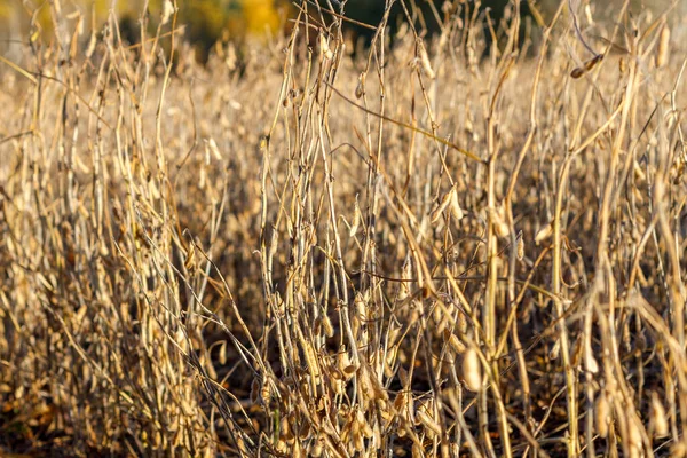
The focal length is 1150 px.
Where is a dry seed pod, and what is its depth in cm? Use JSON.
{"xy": [658, 417], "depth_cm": 109.3}
